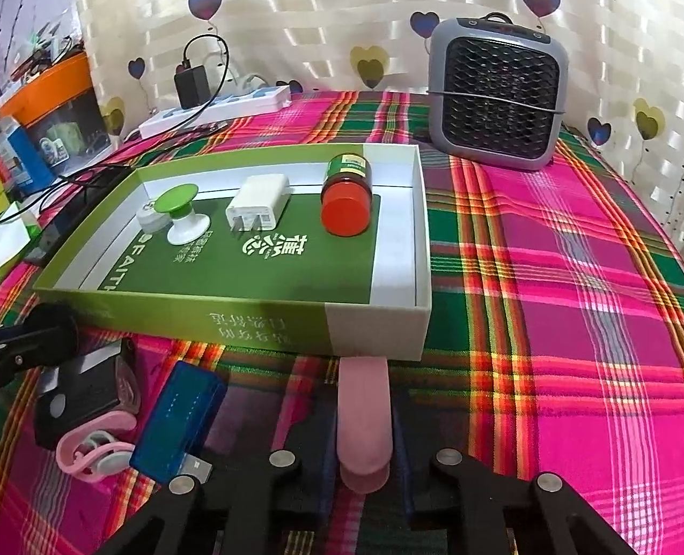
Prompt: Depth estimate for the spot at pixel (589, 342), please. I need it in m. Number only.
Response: 0.129

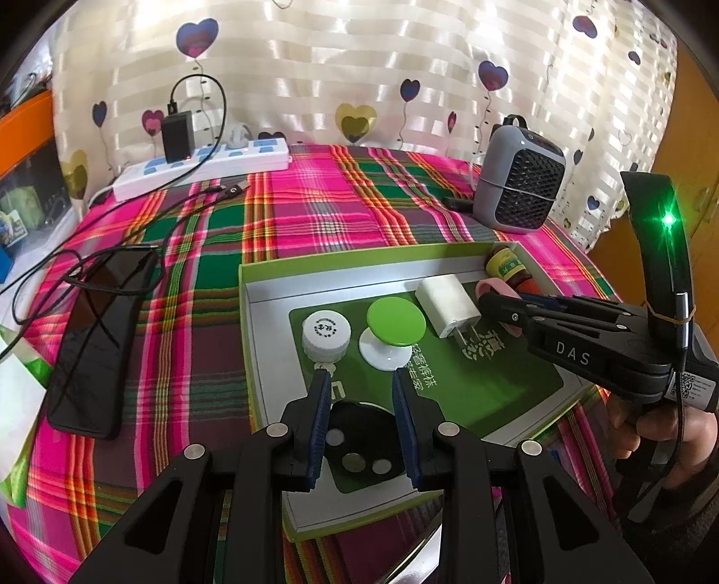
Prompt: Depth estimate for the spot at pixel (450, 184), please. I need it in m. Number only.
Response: 0.375

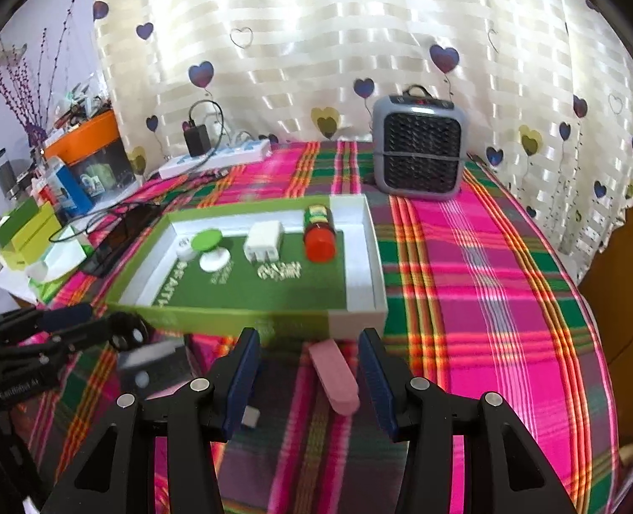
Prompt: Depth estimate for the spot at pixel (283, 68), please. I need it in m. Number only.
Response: 0.420

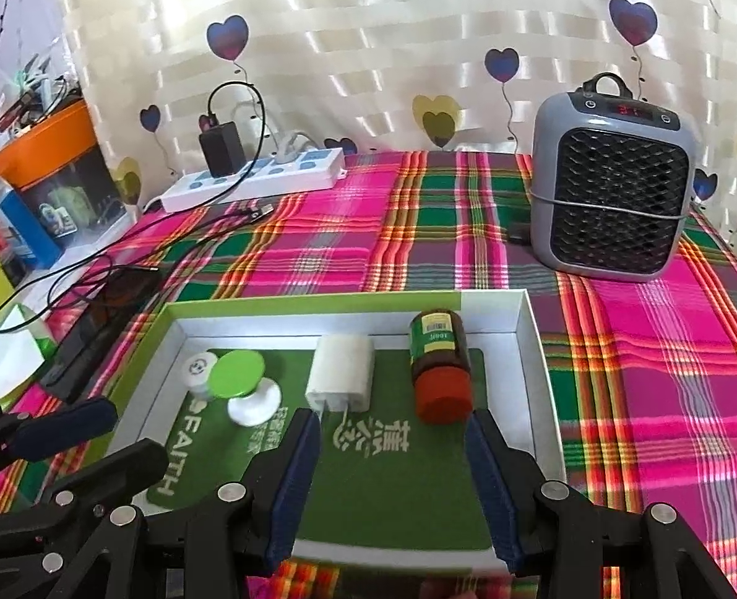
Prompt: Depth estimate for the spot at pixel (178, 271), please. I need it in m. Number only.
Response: 0.346

